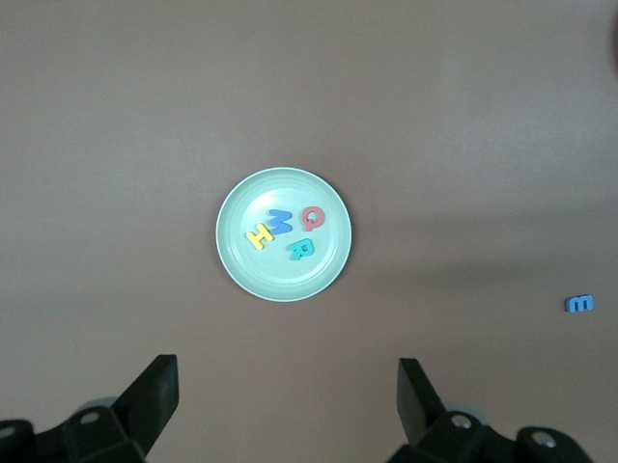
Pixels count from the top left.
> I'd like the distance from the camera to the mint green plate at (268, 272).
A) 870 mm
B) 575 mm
B) 575 mm
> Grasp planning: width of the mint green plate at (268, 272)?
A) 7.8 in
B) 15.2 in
A) 7.8 in
